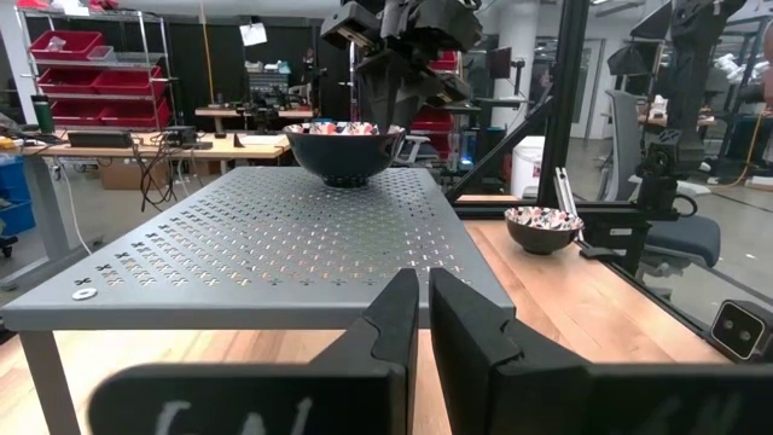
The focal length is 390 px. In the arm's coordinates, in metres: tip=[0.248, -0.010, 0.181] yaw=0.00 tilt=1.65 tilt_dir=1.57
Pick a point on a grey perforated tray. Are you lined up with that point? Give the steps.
Grey perforated tray: at (274, 253)
Where the gripper would land if lowered straight down: (417, 421)
Gap right in the image ≈ -0.078 m
Gap up in the image ≈ 0.121 m
Image right, in the arm's axes = (cos(yaw), sin(yaw)) = (cos(0.00), sin(0.00)) = (1.000, 0.000)
Image up, in the arm's axes = (-sin(yaw), cos(yaw)) = (0.000, 1.000)
Move = gap right × image right + gap up × image up = -0.078 × (1.000, 0.000) + 0.121 × (0.000, 1.000) = (-0.078, 0.121) m
Goal = tip + move = (0.248, -0.010) + (-0.078, 0.121) = (0.170, 0.111) m
Length of the move = √((-0.078)² + 0.121²) = 0.144 m
Lined up (within 0.02 m)? 0.144 ≥ 0.02, so no
